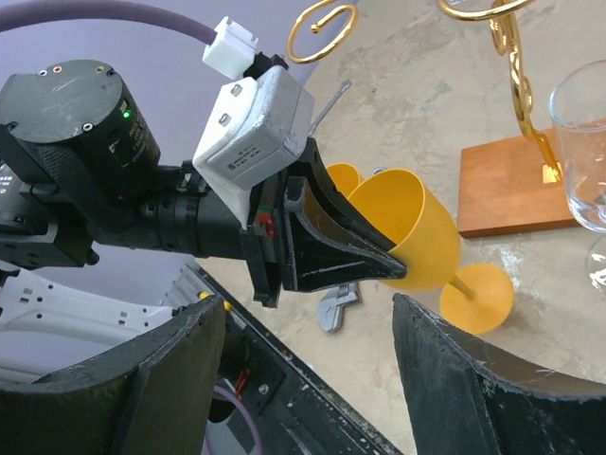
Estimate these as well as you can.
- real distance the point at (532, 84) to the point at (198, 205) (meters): 0.49
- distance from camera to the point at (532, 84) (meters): 0.53
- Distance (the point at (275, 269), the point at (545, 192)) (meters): 0.34
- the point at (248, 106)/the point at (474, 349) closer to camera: point at (474, 349)
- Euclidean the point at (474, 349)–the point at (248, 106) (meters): 0.12
